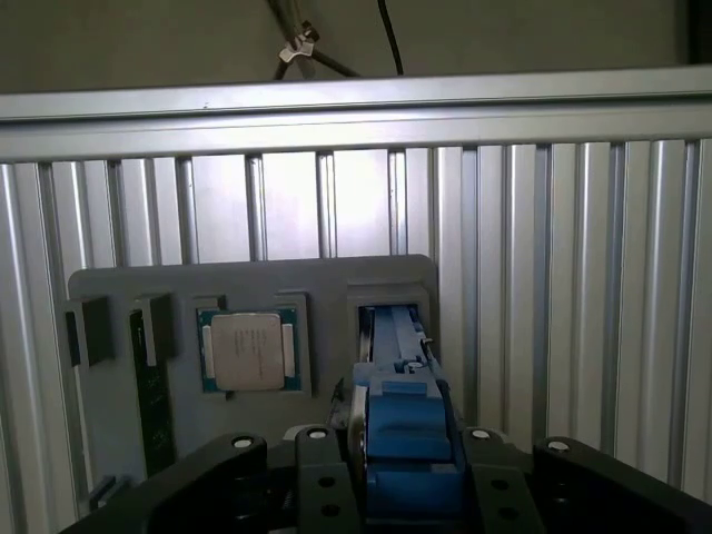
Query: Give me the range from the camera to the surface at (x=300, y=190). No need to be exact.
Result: 243 mm.
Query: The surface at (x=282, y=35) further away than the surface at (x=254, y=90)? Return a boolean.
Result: True
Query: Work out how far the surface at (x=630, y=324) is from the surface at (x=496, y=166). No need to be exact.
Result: 118 mm.
